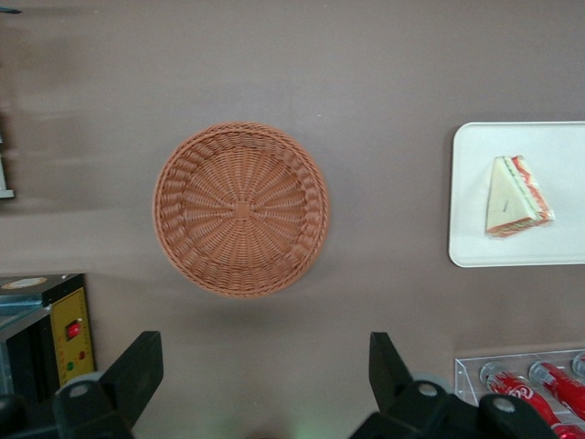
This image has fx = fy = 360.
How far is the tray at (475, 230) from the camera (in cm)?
67.2
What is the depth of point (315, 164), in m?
0.58
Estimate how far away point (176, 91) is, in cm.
60.8
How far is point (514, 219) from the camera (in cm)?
58.7
